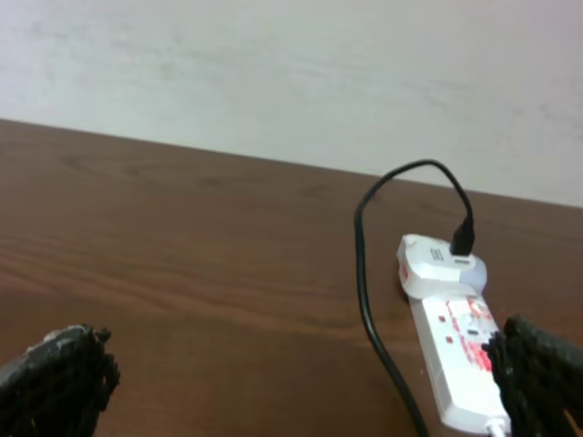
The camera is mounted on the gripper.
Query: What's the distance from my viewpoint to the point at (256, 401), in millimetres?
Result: Approximately 269 millimetres.
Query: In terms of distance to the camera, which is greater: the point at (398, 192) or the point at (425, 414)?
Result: The point at (398, 192).
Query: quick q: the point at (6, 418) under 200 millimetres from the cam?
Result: Yep.
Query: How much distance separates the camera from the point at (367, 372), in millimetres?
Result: Approximately 302 millimetres.
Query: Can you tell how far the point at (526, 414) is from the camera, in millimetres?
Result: Approximately 85 millimetres.
